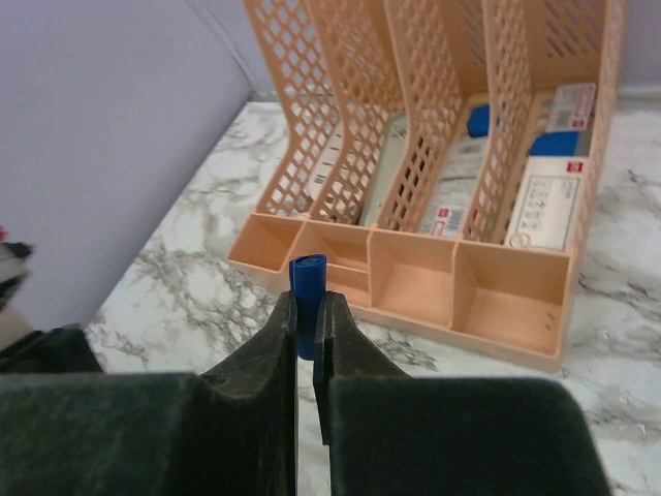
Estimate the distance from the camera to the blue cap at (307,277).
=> About 136mm
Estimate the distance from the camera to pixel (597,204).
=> About 381mm
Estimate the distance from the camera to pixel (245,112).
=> About 779mm
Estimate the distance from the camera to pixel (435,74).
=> About 430mm
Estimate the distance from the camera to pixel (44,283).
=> About 629mm
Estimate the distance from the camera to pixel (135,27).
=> About 634mm
